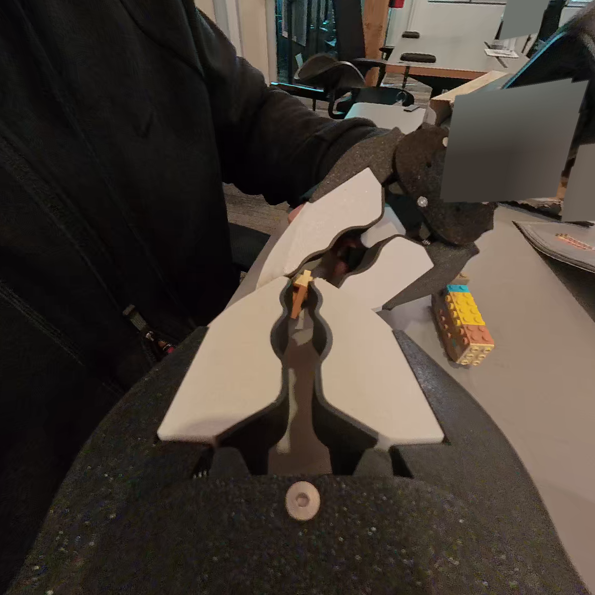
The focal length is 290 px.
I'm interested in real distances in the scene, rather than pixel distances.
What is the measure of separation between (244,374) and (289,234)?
90 millimetres

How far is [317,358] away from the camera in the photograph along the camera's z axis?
22.0cm

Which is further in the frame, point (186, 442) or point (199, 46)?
point (199, 46)

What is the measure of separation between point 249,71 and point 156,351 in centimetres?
29.8

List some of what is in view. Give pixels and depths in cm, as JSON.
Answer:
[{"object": "open instruction booklet", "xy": [589, 256], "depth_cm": 27.4}, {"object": "orange plate", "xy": [298, 301], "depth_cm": 13.6}, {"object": "grey table", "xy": [552, 386], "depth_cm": 20.4}]

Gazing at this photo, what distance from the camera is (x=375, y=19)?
2.229 meters

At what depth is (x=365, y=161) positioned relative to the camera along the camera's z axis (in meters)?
0.160

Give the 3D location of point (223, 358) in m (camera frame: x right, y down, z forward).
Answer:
(-0.021, 0.018, 0.083)

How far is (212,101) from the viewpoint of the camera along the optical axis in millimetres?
290

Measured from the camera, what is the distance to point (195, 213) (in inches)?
9.99

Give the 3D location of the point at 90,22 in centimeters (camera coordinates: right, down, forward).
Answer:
(-11.8, -15.6, 16.9)

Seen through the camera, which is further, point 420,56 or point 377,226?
point 420,56

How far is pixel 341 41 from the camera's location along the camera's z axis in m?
1.754

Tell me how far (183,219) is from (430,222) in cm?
18.7

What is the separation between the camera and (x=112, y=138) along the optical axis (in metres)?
0.180

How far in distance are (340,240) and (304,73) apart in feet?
1.472

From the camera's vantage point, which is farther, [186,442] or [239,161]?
[239,161]

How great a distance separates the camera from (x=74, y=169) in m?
0.155
